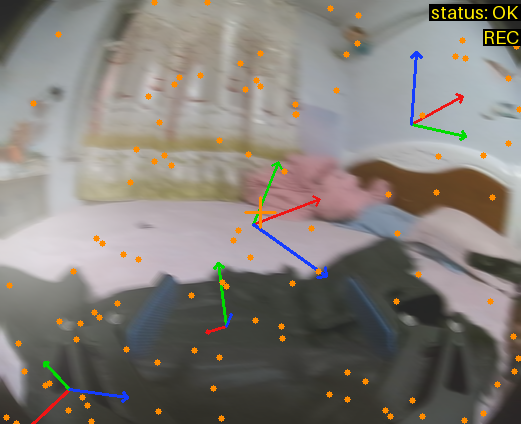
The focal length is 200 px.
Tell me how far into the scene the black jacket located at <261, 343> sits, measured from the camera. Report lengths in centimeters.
I'd estimate 20.3 cm.

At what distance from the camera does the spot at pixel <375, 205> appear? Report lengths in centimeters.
91.9 cm.

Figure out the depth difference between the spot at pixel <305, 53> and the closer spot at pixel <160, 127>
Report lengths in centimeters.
Around 19.6 cm deeper.

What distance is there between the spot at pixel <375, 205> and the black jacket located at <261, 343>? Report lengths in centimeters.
About 96.0 cm, straight-line.

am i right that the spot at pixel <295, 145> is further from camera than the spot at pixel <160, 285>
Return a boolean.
True

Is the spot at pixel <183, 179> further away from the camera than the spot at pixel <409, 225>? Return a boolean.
True

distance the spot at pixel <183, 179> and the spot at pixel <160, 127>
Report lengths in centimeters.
Around 37.8 cm.

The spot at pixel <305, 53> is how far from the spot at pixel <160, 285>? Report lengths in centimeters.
Straight line: 190.3 cm.

